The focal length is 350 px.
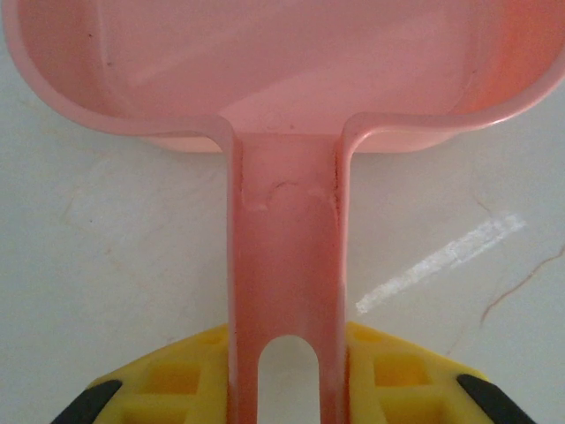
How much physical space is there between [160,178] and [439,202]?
3.66 inches

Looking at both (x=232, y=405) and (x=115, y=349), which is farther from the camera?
(x=115, y=349)

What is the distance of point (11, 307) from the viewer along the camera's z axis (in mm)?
114

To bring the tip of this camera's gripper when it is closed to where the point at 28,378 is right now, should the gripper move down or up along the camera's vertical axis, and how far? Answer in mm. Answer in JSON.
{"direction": "down", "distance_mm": 21}

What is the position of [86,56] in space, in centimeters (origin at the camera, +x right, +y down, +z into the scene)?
(-6.2, -4.9, 10.8)

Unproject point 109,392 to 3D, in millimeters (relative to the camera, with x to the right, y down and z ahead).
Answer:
(-33, 34, 65)

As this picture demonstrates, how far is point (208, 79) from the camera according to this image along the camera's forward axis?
0.375 feet

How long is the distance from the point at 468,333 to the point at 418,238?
37mm

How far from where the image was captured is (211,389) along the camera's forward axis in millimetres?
66

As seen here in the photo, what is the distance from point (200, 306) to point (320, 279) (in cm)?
5.5

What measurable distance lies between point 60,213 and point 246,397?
0.09m

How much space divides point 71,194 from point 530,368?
6.55 inches

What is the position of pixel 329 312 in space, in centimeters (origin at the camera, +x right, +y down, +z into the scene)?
(1.0, 2.2, 7.6)

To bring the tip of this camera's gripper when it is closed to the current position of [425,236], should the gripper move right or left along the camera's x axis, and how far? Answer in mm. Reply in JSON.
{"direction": "right", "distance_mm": 46}

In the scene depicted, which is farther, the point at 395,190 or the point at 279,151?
the point at 395,190

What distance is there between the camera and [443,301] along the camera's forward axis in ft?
0.39

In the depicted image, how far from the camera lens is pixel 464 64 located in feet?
0.38

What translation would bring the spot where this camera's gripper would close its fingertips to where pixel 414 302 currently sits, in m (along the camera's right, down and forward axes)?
(0.043, -0.004, 0.024)

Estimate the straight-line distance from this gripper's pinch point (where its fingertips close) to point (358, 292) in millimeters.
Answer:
34

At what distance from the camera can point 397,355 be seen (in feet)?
0.24

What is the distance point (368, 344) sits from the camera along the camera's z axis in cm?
7.9

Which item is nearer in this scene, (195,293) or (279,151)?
(279,151)

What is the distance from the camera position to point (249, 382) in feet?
0.24

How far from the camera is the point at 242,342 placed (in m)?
0.08

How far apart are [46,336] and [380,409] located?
0.11m
